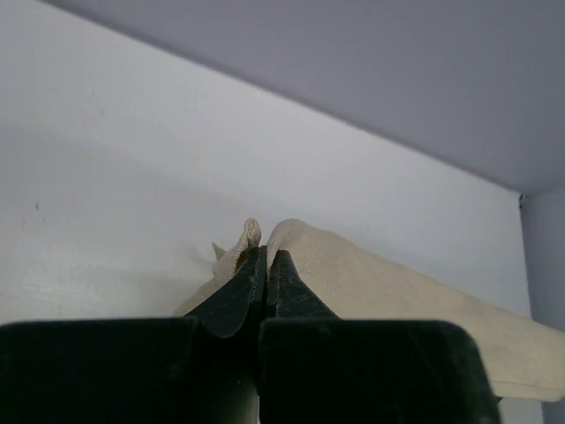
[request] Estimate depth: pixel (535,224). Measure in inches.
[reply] 32.9
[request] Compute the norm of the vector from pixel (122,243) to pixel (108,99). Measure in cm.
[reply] 21.2
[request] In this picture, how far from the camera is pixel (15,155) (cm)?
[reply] 42.7
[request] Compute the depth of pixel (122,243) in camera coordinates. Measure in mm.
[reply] 452
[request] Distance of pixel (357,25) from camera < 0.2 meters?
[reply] No
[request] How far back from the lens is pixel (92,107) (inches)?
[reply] 18.9
